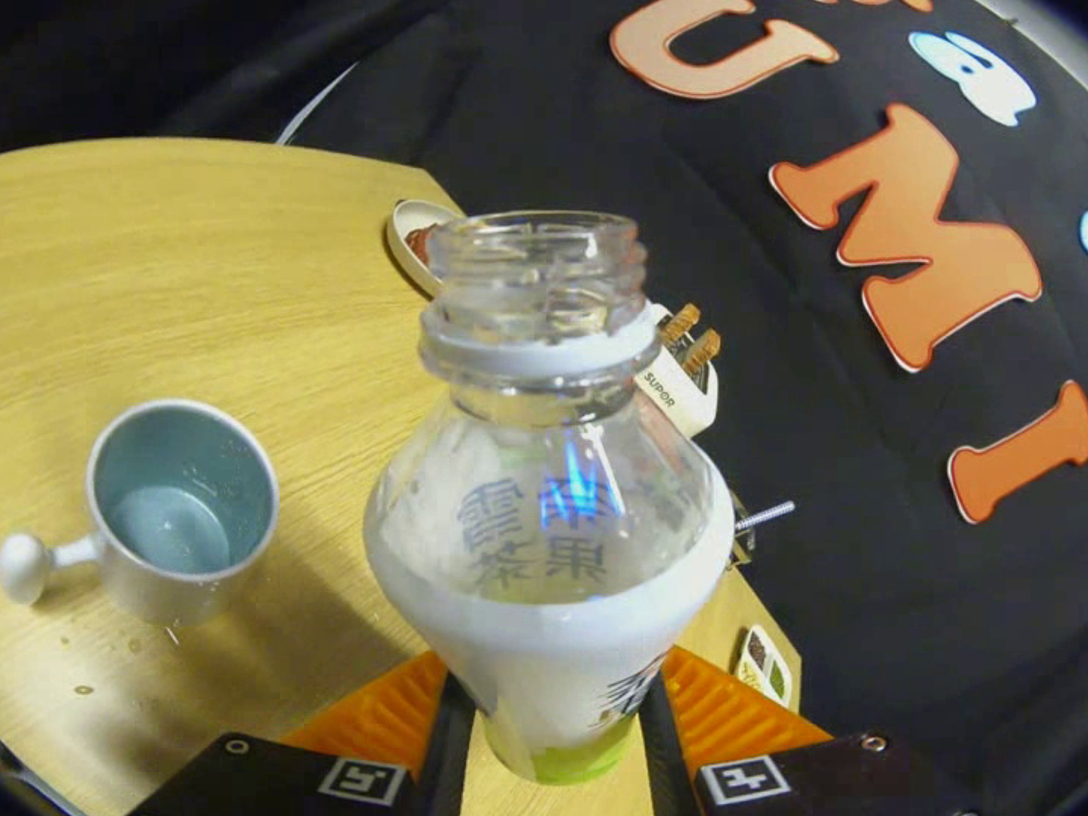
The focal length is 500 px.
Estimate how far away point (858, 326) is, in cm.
54.8
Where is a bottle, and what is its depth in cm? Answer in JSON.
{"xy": [550, 513], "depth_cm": 6.9}
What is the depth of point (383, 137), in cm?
69.6
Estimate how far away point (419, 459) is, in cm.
7.6
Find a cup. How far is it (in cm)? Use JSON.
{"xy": [179, 479], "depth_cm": 17.6}
